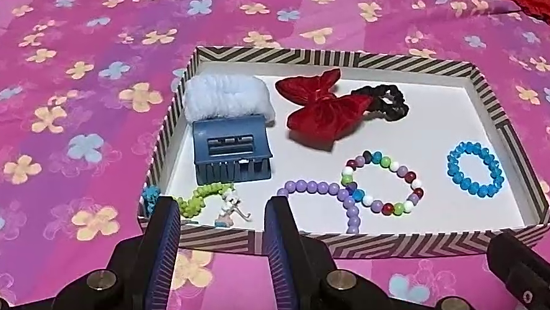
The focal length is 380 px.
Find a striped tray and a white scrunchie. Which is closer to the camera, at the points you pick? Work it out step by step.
Striped tray: at (499, 127), depth ≈ 31.5 cm
White scrunchie: at (228, 97), depth ≈ 35.0 cm
Comparison: 31.5 < 35.0
Closer to the camera: striped tray
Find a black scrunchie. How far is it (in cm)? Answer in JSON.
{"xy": [385, 103], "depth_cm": 35.7}
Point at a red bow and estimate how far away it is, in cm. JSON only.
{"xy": [321, 107], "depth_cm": 36.1}
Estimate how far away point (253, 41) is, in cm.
50.0
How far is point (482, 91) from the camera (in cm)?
35.4
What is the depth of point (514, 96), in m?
0.385
